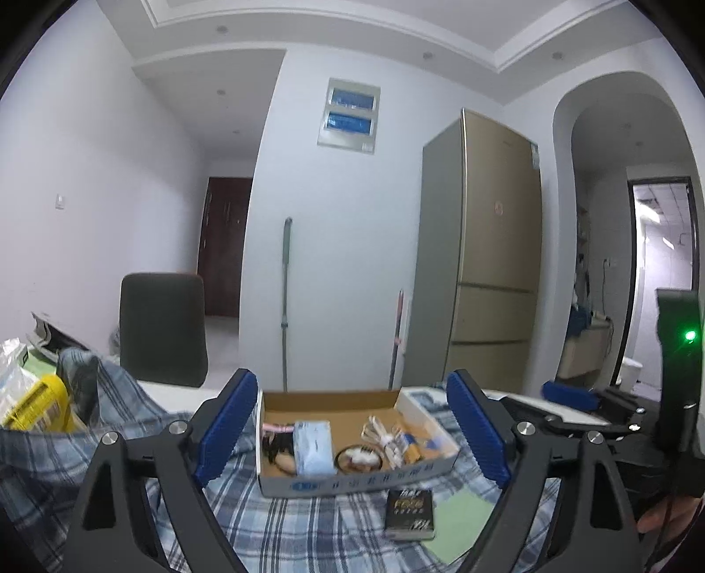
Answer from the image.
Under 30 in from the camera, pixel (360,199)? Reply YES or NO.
NO

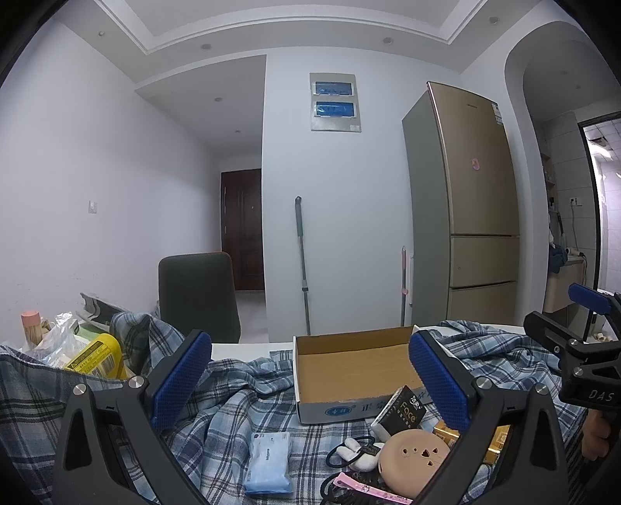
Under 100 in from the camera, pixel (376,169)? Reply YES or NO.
YES

